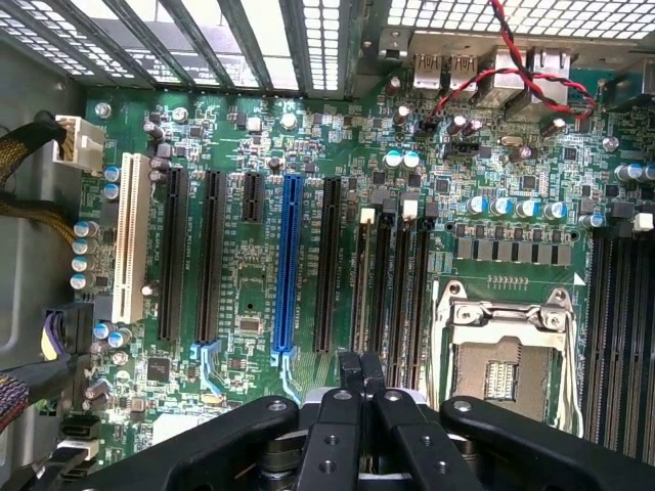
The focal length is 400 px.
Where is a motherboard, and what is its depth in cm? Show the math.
Location: (267, 235)
Edges: (74, 277), (593, 247)
Apparent span = sqrt((593 - 74)^2 + (277 - 247)^2) = 520 px
Real span ≈ 27.1 cm
Depth = focal length * real span / apparent span = 400 * 27.1 / 520 = 20.8 cm
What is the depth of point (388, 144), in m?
0.212
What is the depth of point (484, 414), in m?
0.099
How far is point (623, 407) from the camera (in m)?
0.210
